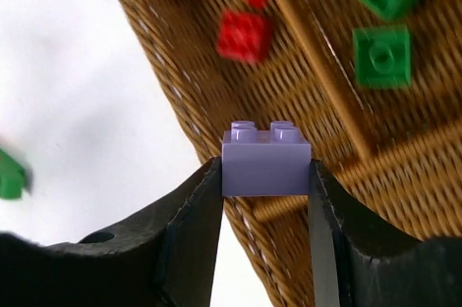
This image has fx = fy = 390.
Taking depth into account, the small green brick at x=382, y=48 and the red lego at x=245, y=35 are 9.4 centimetres apart.
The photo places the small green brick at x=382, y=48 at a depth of 22.4 centimetres.
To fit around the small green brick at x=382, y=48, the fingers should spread 3.2 centimetres.
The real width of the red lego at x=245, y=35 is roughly 3.6 centimetres.
